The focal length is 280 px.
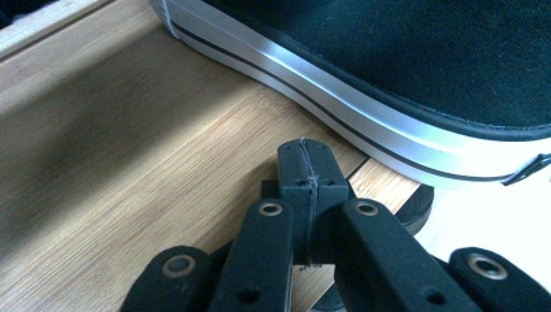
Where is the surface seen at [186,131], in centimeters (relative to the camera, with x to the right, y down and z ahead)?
(-4.2, -1.1, 13.4)

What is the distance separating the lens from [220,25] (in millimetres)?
132

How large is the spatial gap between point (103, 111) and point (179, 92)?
1.61 inches

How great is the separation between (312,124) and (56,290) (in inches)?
4.73

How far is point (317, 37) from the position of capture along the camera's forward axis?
0.367 ft

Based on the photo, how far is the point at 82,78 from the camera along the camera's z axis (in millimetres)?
159

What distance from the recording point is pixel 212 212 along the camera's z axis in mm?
113

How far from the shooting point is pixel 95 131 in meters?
0.139

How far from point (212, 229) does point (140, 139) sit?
0.196 ft

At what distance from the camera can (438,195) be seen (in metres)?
0.292

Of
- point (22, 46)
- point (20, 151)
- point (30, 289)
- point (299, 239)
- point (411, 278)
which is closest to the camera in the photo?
point (411, 278)

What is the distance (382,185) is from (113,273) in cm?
11.0

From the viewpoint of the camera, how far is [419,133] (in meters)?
0.097

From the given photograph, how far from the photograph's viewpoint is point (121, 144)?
0.134 metres

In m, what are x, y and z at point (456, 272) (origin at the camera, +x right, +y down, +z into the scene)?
(0.036, 0.023, 0.054)

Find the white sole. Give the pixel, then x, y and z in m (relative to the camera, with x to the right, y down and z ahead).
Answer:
[338, 91], at (0.025, -0.025, 0.108)

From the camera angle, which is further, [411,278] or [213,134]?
[213,134]

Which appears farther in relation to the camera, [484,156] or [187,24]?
[187,24]
